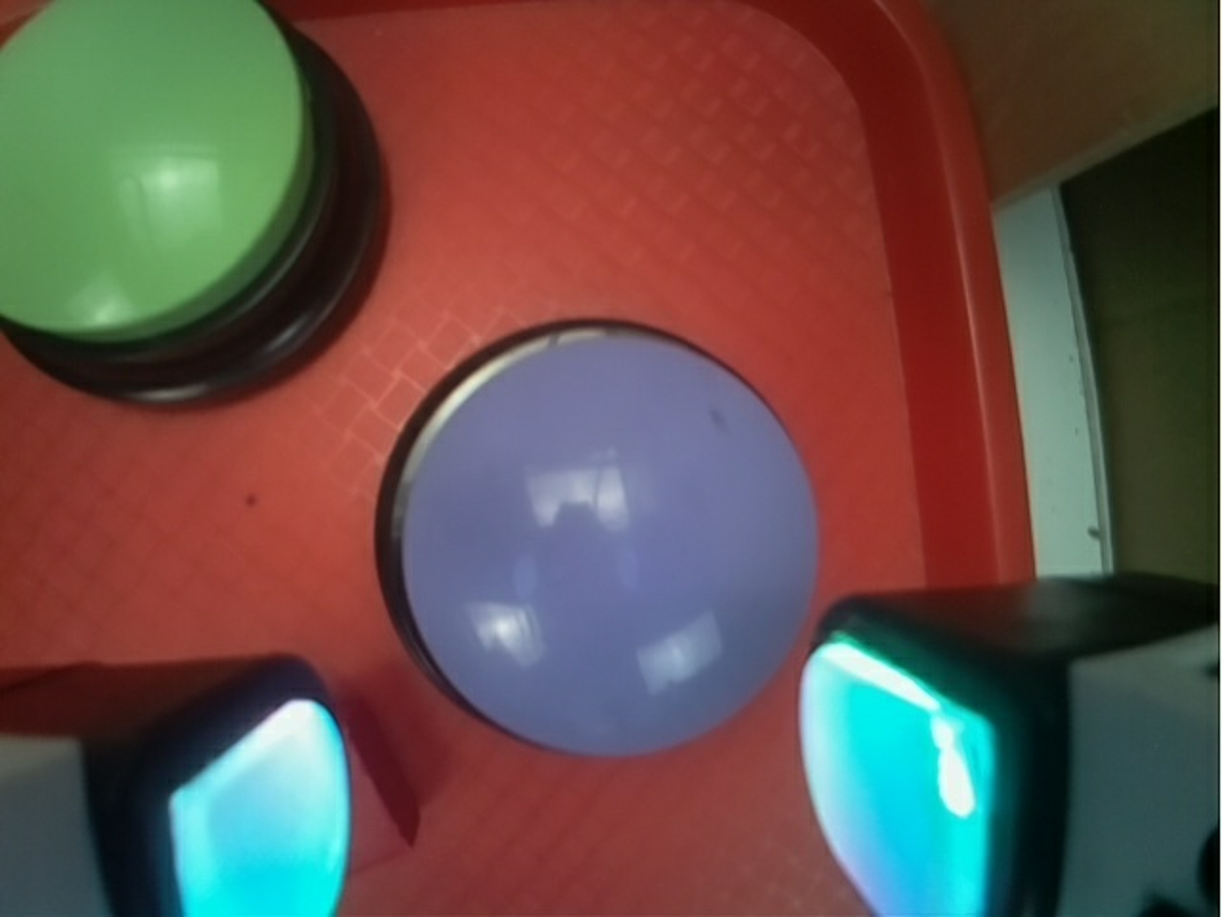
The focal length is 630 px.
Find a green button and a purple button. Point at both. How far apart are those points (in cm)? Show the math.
Green button: at (155, 123), depth: about 9.8 cm
Purple button: at (596, 520), depth: about 10.2 cm
Offset across the image: about 9.9 cm
Depth offset = 10.2 - 9.8 = 0.4 cm
Total distance = sqrt(offset across the image^2 + depth offset^2) = sqrt(9.9^2 + 0.4^2) = 9.9 cm
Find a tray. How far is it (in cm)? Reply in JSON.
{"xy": [749, 180], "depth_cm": 14.3}
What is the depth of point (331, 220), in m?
0.115
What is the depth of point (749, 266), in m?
0.143
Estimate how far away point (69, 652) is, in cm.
12.4
